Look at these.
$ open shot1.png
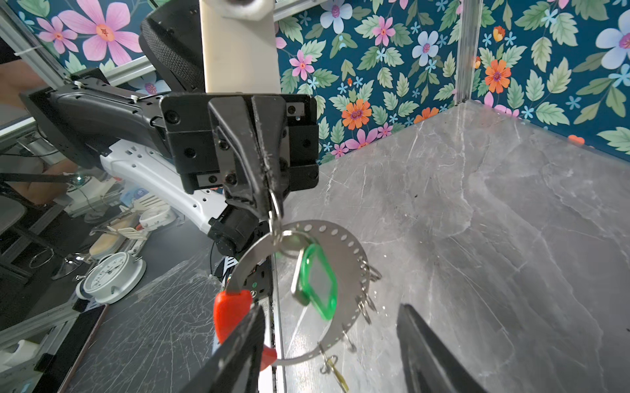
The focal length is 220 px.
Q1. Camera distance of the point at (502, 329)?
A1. about 30.5 centimeters

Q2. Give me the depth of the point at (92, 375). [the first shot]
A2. about 42.4 centimeters

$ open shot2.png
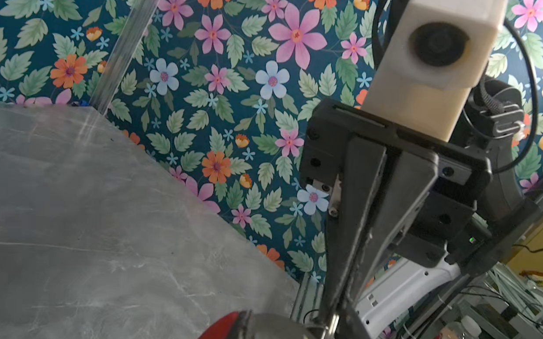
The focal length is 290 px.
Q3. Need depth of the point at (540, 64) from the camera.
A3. about 55.3 centimeters

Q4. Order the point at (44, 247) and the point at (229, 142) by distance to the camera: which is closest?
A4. the point at (44, 247)

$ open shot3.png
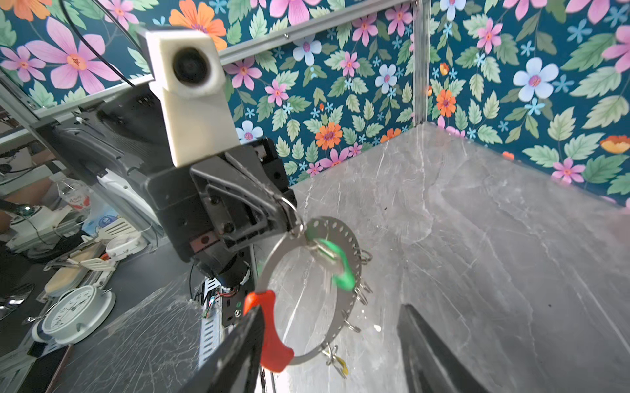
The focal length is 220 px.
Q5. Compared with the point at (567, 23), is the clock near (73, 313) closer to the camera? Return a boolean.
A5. false

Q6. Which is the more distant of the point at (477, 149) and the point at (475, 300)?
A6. the point at (477, 149)

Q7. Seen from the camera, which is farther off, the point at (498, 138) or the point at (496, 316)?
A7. the point at (498, 138)

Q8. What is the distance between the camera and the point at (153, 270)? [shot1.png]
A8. about 57.8 centimeters

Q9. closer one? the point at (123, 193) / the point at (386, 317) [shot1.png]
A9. the point at (386, 317)

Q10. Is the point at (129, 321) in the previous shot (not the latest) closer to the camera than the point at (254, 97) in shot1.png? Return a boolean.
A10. false

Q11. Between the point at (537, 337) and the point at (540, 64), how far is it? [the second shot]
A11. about 54.5 centimeters

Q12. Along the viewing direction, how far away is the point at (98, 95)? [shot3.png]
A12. about 50.4 centimeters

